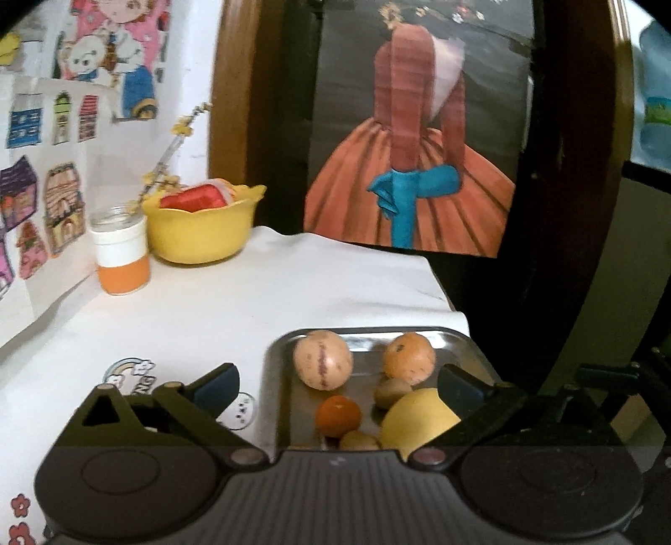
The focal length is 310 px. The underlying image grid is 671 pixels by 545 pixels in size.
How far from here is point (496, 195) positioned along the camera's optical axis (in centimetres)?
79.5

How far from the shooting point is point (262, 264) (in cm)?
46.8

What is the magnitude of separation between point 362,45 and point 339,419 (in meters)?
0.812

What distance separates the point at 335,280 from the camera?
444 millimetres

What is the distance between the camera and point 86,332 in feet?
0.872

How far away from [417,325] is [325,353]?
144mm

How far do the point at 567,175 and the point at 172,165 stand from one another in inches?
39.73

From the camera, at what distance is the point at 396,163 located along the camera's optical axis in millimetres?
753

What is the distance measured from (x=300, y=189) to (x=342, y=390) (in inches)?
25.21

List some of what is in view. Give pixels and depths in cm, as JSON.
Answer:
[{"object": "yellow lemon", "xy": [420, 419], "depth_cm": 17.3}, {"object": "yellow bowl", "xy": [201, 230], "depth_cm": 38.8}, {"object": "steel tray", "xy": [368, 333], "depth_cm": 31.2}, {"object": "tan round fruit", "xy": [409, 356], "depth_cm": 24.7}, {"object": "striped pale fruit", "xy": [323, 363], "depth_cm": 23.8}, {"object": "white-and-orange cup", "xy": [121, 255], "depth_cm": 31.9}]

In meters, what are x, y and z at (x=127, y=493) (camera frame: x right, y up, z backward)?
(-0.038, -0.036, -0.037)

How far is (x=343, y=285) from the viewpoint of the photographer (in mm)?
436

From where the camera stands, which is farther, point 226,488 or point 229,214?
point 229,214

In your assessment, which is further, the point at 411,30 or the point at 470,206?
the point at 470,206

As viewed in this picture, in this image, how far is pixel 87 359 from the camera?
23.3 cm

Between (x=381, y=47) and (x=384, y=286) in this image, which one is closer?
(x=384, y=286)

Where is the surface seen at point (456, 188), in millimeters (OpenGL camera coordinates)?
(328, 286, -785)

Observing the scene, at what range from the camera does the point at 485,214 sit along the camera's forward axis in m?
0.822
